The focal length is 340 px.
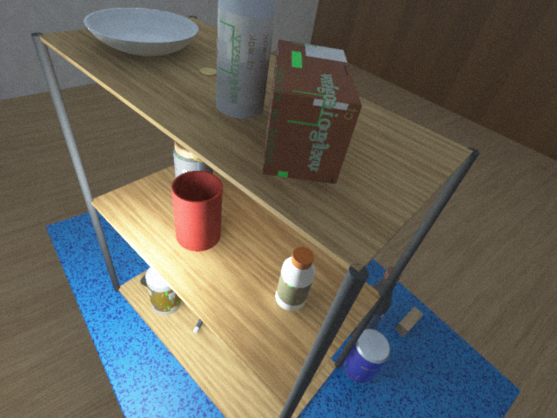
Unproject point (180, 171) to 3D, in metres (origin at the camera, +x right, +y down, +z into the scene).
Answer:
(-0.176, -0.066, 0.609)

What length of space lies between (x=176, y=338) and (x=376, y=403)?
453 mm

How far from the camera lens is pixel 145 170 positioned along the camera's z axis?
2.18m

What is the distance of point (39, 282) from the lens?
59.71 inches

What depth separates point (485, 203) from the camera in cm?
246.1

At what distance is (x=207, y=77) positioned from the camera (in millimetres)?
411

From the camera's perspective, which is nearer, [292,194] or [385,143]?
[292,194]

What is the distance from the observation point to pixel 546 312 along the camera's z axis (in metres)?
1.81

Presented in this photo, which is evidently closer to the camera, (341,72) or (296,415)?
(341,72)

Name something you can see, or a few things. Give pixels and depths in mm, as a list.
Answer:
- box (310, 113): 248 mm
- bowl (141, 30): 475 mm
- mug (197, 215): 518 mm
- can (366, 356): 673 mm

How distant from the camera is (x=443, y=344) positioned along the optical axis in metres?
0.84

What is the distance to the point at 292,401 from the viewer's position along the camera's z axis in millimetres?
382

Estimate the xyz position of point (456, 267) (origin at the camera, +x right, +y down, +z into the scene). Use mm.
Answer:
(1026, 339, 1953)

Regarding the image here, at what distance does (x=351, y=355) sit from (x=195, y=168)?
0.50 meters

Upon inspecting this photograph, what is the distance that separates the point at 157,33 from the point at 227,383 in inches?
25.56

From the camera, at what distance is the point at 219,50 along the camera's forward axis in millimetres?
317

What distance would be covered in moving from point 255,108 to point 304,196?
129 mm

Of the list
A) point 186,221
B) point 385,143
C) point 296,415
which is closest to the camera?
point 385,143
